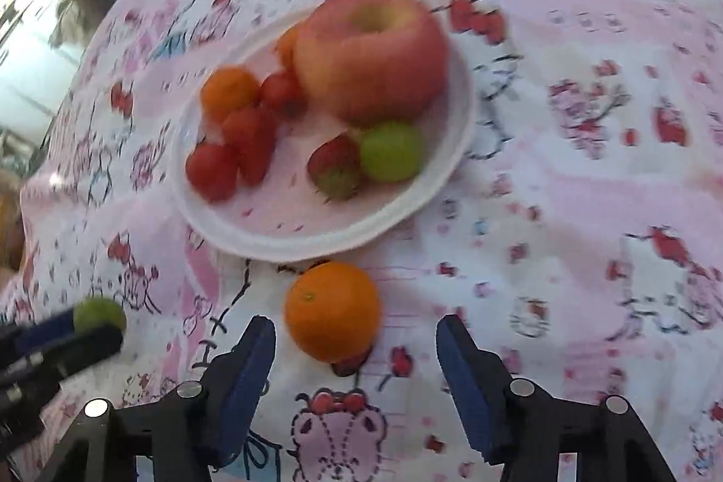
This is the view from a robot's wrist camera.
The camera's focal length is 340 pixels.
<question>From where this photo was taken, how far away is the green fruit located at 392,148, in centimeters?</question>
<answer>15.9cm</answer>
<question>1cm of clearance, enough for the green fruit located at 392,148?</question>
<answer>no</answer>
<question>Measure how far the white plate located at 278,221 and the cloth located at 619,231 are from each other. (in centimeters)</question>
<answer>17.8cm</answer>
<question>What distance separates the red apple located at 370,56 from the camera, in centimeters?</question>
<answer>13.8cm</answer>
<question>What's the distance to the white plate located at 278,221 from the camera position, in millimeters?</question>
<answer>189mm</answer>
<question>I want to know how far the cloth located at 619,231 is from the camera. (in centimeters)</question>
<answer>12.3cm</answer>
